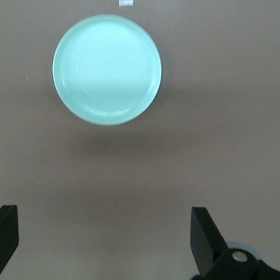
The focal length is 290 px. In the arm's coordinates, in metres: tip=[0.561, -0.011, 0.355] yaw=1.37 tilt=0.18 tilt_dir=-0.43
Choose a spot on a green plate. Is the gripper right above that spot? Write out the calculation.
Green plate: at (106, 69)
Spot straight below the gripper: (127, 83)
Gap right in the image ≈ -0.036 m
Gap up in the image ≈ 0.023 m
Image right, in the arm's axes = (cos(yaw), sin(yaw)) = (cos(1.37), sin(1.37)) = (0.199, 0.980)
Image up, in the arm's axes = (-sin(yaw), cos(yaw)) = (-0.980, 0.199)
Move = gap right · image right + gap up · image up = -0.036 · (0.199, 0.980) + 0.023 · (-0.980, 0.199) = (-0.030, -0.031) m
Target = tip + move = (0.561, -0.011) + (-0.030, -0.031) = (0.531, -0.042) m
Length of the move = √((-0.030)² + (-0.031)²) = 0.043 m
Lined up (within 0.02 m)? 0.043 ≥ 0.02, so no
